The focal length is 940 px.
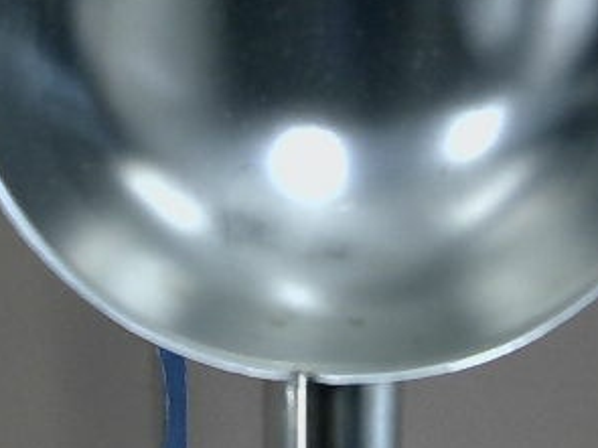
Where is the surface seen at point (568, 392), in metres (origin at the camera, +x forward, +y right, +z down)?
(0.325, 0.091, 0.056)

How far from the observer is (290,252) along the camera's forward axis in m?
0.137

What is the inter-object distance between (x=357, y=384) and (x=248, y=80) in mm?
51

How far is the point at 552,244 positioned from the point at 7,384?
233 mm

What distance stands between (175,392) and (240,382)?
22mm

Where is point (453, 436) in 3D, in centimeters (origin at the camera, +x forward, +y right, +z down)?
(32.8, 5.2, 7.2)

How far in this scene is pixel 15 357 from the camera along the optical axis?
0.317 metres

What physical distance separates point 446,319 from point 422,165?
0.025 meters

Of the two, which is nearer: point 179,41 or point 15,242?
point 179,41

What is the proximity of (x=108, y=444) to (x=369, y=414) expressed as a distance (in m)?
0.229

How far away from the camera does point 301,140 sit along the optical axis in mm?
142

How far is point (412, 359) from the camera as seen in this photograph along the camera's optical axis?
0.122m

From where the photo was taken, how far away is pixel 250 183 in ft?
0.461

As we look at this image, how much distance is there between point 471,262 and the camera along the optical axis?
13.8 centimetres

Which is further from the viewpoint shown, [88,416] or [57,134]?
[88,416]

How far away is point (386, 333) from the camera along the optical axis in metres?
0.128

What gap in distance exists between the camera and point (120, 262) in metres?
0.128

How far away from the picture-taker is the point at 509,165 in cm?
14.3

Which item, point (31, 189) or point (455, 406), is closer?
point (31, 189)

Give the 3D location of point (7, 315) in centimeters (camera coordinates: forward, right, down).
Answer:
(31.3, -9.9, 3.1)

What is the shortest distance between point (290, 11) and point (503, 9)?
0.107ft
